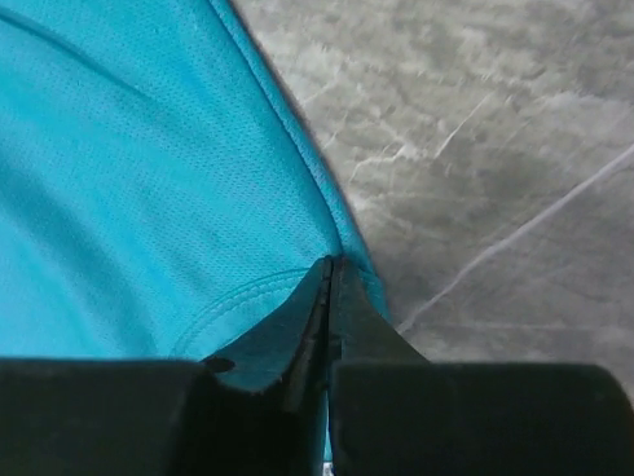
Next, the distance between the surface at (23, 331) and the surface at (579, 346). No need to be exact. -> About 20 centimetres apart.
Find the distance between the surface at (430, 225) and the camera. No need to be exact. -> The depth is 14 centimetres.
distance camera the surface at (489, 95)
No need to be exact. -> Roughly 12 centimetres.
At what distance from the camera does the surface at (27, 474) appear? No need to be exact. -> Somewhere near 3 centimetres.
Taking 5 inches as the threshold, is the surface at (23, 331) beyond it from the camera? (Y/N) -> Y
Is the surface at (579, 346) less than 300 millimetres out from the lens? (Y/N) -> Y
